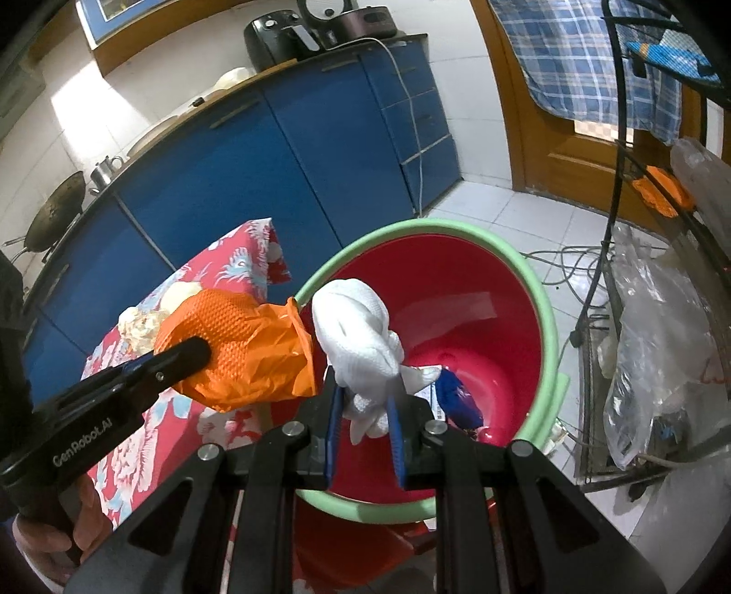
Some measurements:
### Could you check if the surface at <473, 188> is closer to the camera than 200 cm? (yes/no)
yes

